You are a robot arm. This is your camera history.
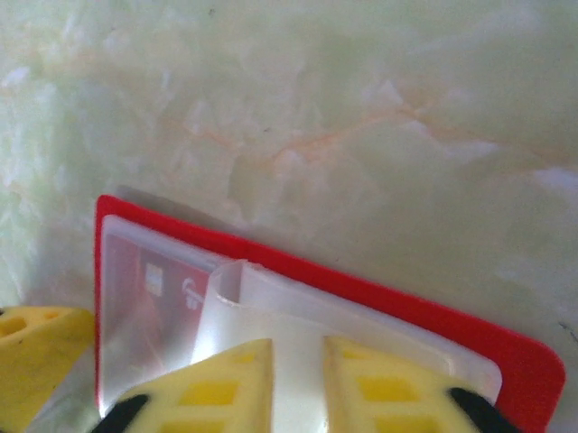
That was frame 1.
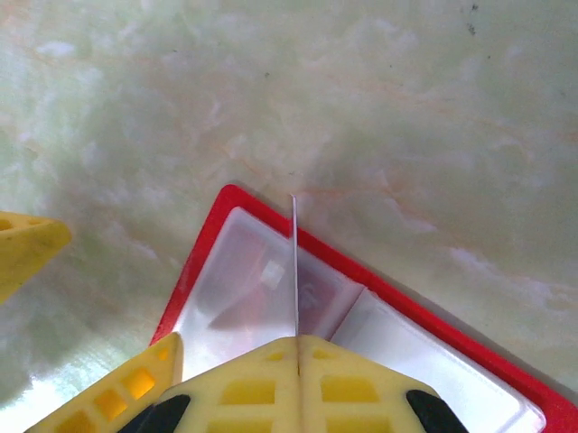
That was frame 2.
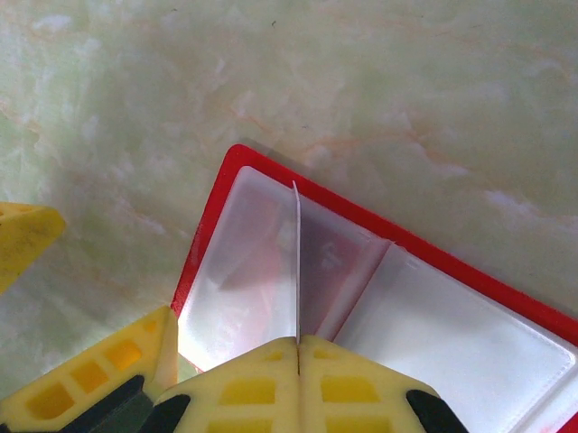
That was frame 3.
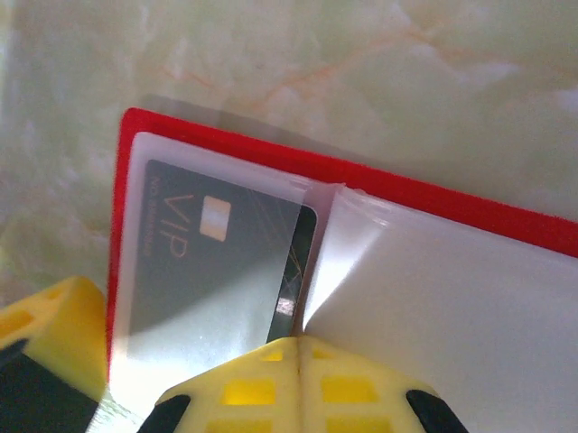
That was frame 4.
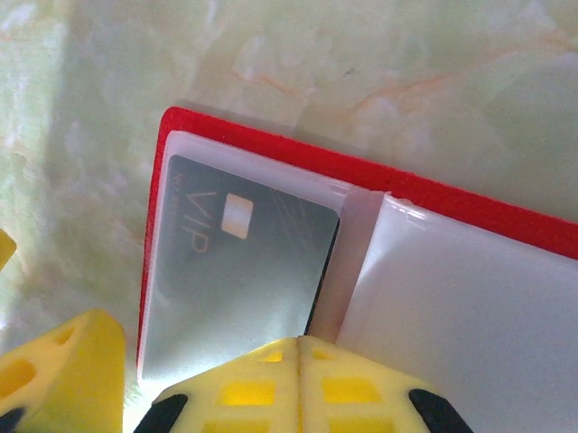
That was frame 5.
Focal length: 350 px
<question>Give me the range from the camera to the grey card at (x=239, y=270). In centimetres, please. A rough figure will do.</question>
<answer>10 cm.</answer>
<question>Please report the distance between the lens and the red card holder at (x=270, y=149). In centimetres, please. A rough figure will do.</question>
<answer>10 cm.</answer>
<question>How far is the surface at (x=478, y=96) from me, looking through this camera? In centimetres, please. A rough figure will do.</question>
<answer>7 cm.</answer>
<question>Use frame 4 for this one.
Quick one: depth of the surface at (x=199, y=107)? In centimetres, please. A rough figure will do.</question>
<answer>11 cm.</answer>
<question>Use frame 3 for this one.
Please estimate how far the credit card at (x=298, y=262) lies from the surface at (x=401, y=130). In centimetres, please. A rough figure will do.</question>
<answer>6 cm.</answer>
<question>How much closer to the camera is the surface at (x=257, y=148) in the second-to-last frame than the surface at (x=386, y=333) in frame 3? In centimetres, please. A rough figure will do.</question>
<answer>4 cm.</answer>
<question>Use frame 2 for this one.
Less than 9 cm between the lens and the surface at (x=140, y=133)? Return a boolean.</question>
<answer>False</answer>
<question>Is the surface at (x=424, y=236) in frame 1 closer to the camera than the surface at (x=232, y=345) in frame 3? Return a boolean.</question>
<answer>True</answer>
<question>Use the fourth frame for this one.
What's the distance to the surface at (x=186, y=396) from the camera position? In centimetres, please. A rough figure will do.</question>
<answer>6 cm.</answer>
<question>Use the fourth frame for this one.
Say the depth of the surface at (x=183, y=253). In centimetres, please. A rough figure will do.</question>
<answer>11 cm.</answer>
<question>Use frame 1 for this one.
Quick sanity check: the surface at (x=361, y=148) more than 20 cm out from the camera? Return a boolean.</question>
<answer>False</answer>
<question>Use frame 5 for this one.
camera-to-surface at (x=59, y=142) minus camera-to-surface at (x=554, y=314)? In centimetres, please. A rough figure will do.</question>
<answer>8 cm.</answer>
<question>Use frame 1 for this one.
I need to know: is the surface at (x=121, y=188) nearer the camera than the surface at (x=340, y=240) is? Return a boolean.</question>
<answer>False</answer>
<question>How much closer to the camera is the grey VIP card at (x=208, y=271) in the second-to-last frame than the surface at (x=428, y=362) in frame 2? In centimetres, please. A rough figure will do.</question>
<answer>3 cm.</answer>
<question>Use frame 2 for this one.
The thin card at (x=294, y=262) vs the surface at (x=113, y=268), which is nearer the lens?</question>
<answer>The thin card at (x=294, y=262).</answer>
